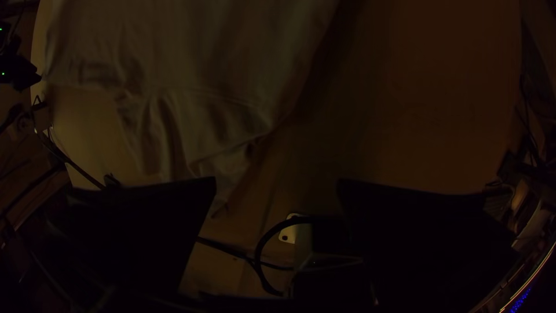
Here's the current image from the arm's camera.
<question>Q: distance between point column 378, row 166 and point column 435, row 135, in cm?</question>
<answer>As the crow flies, point column 378, row 166 to point column 435, row 135 is 7.7 cm.</answer>
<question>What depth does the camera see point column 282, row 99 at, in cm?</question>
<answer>The distance between the lens and point column 282, row 99 is 15.8 cm.</answer>
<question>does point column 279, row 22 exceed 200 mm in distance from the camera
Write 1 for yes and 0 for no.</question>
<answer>0</answer>
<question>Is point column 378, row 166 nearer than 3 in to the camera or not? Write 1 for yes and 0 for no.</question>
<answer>0</answer>
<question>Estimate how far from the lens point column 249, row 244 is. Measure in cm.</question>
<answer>Measured from the camera, point column 249, row 244 is 24.5 cm away.</answer>
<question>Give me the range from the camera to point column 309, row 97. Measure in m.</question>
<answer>The estimated depth of point column 309, row 97 from the camera is 0.170 m.</answer>
